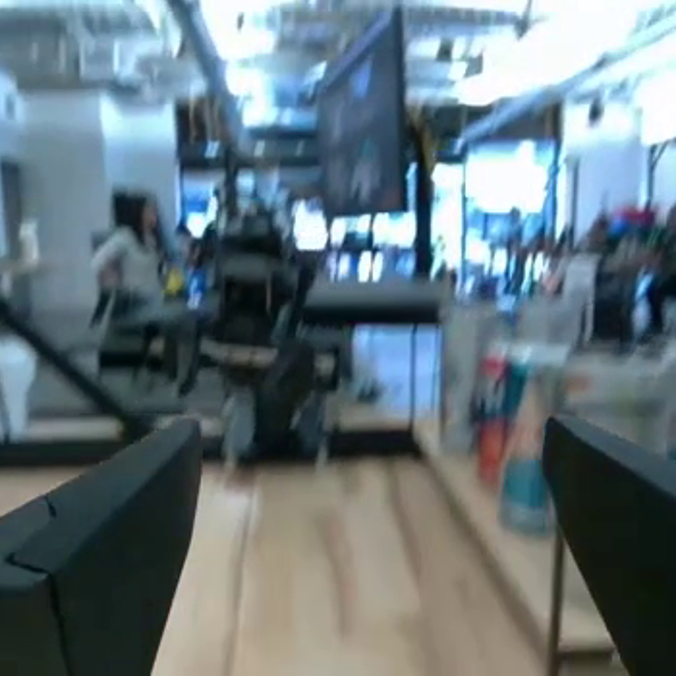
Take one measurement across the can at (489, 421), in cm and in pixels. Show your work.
Actual span ≈ 12.2 cm
Edges: (488, 483), (492, 344)
Apparent span = √((492 - 488)² + (483 - 344)²) = 139 px
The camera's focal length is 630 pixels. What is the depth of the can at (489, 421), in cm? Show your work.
Depth = focal length × actual span / apparent span = 630 × 12.2 / 139 = 55.3 cm
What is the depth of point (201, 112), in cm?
446.9
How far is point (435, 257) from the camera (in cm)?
160.2
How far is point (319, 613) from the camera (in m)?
0.453
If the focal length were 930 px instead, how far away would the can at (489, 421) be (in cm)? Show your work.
Depth = focal length × actual span / apparent span = 930 × 12.2 / 139 = 81.6 cm
